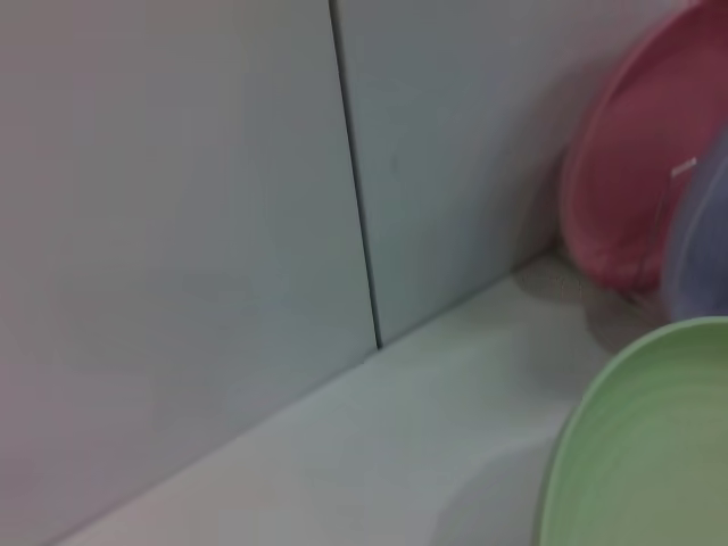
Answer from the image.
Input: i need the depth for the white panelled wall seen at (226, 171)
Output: 13.9 inches.
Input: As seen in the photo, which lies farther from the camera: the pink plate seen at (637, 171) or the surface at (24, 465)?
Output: The pink plate seen at (637, 171).
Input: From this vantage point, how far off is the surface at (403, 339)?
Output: 19.9 inches.
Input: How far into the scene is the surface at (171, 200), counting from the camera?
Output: 13.5 inches.
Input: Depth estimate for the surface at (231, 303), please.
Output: 15.7 inches.
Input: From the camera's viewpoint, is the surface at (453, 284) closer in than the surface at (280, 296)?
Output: No.
